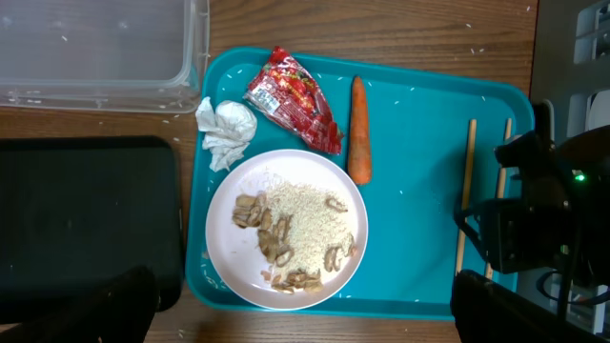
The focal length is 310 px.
(1) If the wrist camera were rolled a full turn about its viewing axis before the shot, which side of the white tissue near x=227, y=127 would the orange carrot near x=358, y=158 appear on, left or right?
Solution: right
(2) If the camera image is displayed rotated a half-turn, which side, left or right, would the white tissue near x=227, y=127 be on relative to the orange carrot near x=358, y=158?
Solution: right
